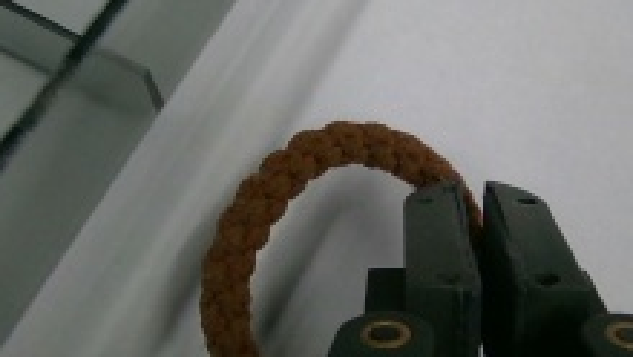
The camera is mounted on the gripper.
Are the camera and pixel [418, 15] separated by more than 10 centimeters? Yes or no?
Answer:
yes
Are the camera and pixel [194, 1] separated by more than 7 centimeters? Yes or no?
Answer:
yes
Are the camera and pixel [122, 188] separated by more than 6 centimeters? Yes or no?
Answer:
yes
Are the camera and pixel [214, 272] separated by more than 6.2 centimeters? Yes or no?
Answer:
yes
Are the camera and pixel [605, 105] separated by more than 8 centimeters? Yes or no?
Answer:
yes
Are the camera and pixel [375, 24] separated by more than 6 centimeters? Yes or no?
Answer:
yes
